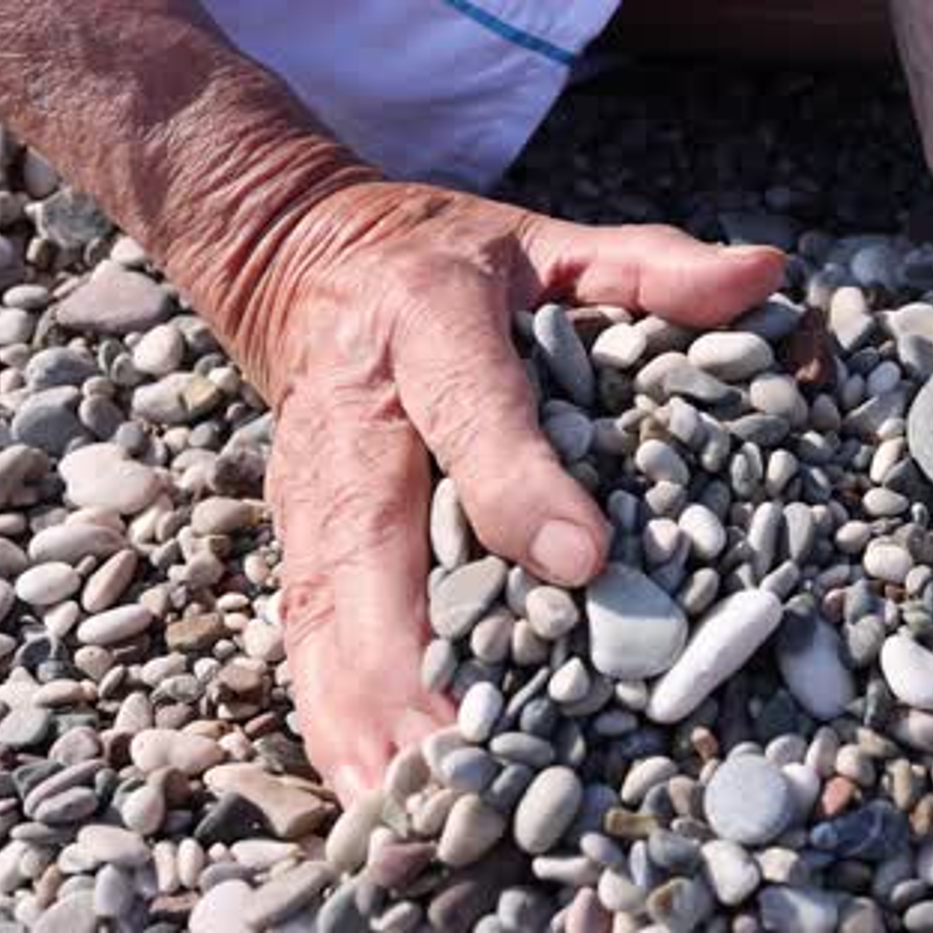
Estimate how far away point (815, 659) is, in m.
0.54
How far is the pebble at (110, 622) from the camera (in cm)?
61.5
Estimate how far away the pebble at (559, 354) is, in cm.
57.8
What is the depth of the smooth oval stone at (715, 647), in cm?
53.2
